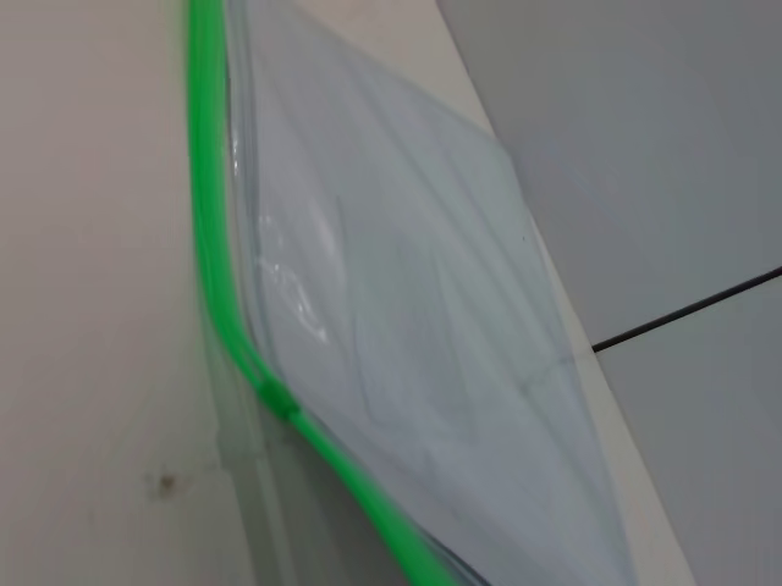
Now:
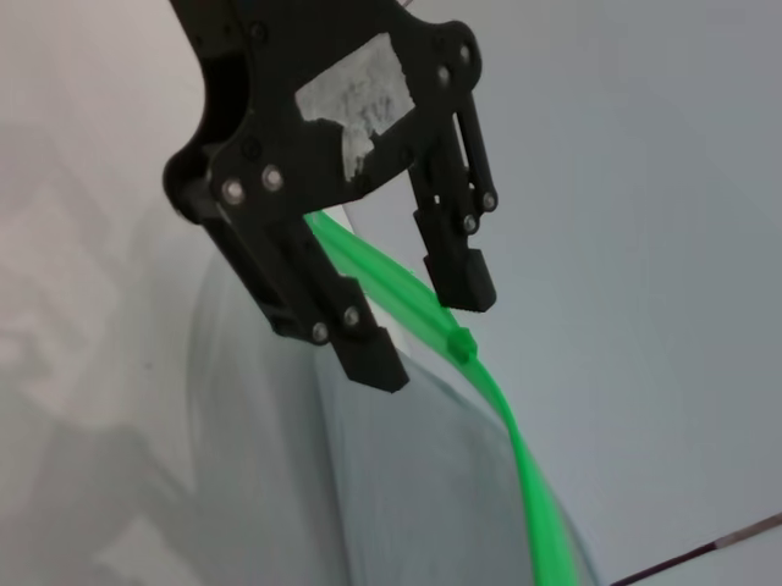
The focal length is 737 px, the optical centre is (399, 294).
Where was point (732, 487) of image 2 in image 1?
out of view
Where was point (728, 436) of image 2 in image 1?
out of view
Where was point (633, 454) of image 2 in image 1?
[713, 176]
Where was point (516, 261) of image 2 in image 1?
out of view
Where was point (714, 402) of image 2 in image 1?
out of view
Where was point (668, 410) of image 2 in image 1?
[758, 126]
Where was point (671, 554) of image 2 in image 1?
[744, 275]
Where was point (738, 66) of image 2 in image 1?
out of view
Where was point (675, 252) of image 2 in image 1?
out of view
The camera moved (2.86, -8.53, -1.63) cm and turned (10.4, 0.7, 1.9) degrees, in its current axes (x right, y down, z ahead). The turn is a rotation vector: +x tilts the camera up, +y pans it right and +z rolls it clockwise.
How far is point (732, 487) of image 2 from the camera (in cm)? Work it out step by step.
Same point in image 1: out of view, so can't triangulate
Depth ≈ 38.7 cm
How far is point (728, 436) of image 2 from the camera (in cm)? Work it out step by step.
Same point in image 1: out of view, so can't triangulate
Depth ≈ 39.1 cm
